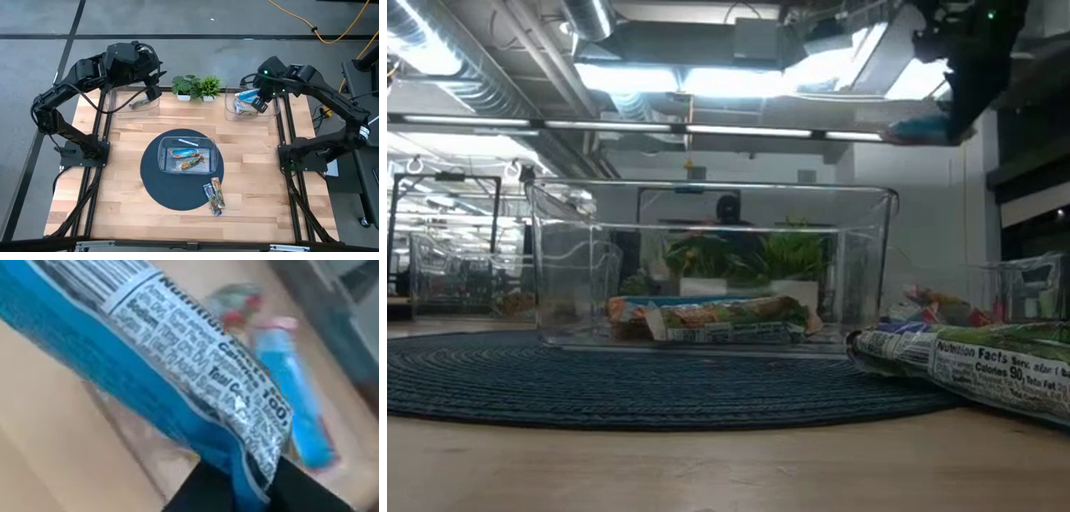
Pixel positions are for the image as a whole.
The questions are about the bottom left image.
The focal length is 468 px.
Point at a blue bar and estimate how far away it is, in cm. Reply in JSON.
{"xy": [111, 321], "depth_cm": 9.1}
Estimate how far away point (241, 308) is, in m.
0.340
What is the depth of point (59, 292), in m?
0.093
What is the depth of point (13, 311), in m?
0.103
